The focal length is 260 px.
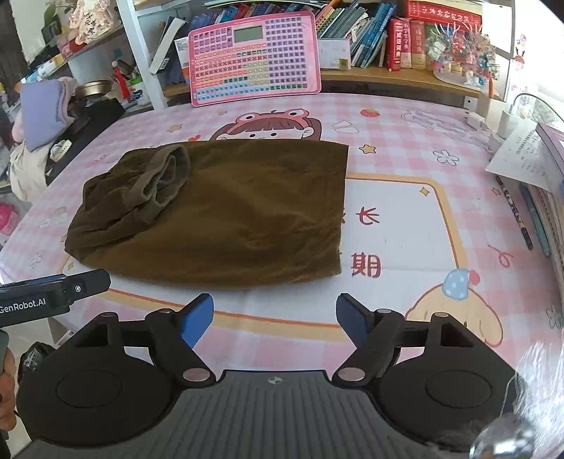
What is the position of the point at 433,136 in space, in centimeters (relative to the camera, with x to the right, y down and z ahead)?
(27.4, -16.9, 36.6)

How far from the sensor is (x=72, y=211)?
388 mm

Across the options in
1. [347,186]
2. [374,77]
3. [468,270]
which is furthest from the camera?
[374,77]

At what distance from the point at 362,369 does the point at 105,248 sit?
326mm

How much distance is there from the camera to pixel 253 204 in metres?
0.278

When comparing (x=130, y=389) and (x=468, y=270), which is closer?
(x=130, y=389)

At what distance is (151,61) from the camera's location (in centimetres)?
55.4

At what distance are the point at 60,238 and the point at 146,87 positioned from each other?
1.653ft

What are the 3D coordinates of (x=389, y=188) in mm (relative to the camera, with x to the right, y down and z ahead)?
(143, -58, 296)

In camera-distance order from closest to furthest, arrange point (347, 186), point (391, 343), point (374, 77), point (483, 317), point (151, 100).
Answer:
1. point (391, 343)
2. point (483, 317)
3. point (347, 186)
4. point (374, 77)
5. point (151, 100)

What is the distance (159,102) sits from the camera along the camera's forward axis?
0.643 m

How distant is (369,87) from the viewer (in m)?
0.523

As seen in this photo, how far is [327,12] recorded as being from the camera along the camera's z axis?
0.447 meters

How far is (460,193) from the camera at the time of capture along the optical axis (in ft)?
0.902

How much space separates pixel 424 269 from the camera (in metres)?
0.220

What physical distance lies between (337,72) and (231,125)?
29.0cm

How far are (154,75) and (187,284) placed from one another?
0.648 meters

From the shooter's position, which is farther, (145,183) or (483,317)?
(145,183)

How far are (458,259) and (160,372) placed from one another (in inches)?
10.69

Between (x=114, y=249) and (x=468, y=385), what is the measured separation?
338mm

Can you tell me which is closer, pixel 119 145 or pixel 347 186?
pixel 347 186

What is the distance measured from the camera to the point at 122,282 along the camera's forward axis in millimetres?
262

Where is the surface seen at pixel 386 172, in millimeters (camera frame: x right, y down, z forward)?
(149, -83, 317)
